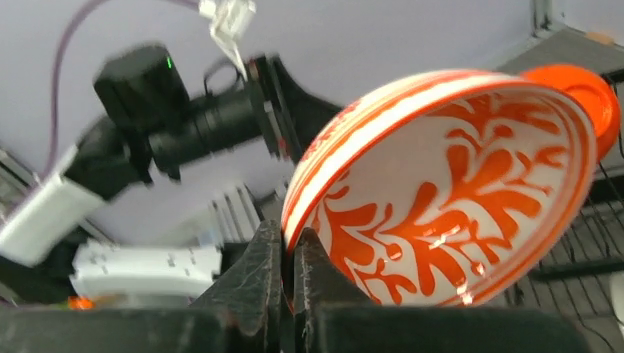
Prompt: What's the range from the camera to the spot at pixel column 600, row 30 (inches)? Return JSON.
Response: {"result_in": 32.2}

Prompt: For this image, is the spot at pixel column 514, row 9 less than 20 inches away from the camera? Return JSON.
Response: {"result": false}

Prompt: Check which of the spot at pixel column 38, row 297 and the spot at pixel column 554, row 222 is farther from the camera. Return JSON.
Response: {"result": "spot at pixel column 38, row 297"}

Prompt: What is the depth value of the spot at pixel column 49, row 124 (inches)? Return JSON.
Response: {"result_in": 27.7}

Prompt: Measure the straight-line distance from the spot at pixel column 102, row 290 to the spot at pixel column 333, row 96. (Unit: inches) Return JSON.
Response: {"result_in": 21.6}

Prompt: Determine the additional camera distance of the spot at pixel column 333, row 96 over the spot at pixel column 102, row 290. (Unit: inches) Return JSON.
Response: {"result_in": 12.6}

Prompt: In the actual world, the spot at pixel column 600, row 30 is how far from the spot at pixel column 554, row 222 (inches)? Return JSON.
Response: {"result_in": 32.9}

